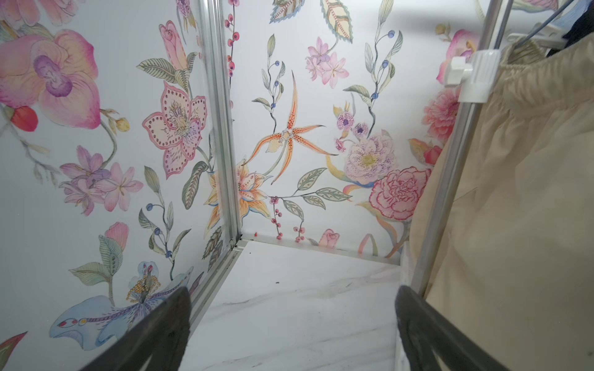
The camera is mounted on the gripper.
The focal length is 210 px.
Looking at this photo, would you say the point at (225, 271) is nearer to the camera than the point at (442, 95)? no
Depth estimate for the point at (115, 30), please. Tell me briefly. 0.272 meters or so.
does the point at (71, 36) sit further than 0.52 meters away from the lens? no
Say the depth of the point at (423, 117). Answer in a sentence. The point at (423, 117) sits about 0.433 meters away.
